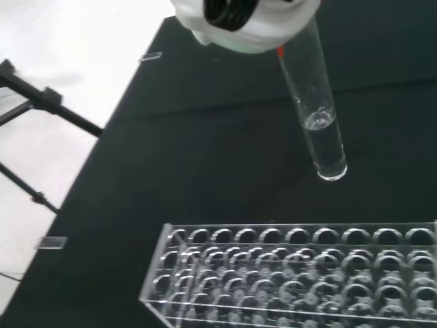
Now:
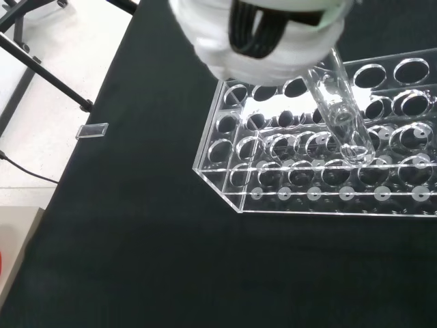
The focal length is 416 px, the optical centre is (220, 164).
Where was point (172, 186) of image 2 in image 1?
[119, 303]
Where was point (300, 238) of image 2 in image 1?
out of view
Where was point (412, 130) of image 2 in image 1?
[307, 274]
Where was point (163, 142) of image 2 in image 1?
[115, 260]
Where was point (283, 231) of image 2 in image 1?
out of view
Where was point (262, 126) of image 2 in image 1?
[198, 261]
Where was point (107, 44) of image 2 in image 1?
[65, 131]
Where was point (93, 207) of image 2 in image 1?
[46, 317]
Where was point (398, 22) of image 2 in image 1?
[304, 182]
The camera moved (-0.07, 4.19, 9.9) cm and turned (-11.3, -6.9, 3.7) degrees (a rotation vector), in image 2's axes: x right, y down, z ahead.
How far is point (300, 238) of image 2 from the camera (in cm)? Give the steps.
Same point in image 1: out of view, so can't triangulate
Depth by eye ≈ 30.4 cm
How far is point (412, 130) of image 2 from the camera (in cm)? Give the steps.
Same point in image 1: (307, 274)
Lens distortion: small
Corrected for the turn = (307, 274) rotated by (11.3, 6.9, -3.7) degrees = (362, 184)
Disparity in y = 184 − 130 = 54 px
Pixels from centre = 184 − 164 = 20 px
Depth = (focal length × move down − pixels from centre × move ahead) ÷ disparity = (416 × 4.19 − 20 × 9.9) ÷ 54 = (1743.04 − 198) ÷ 54 = 1545.04 ÷ 54 = 28.6 cm
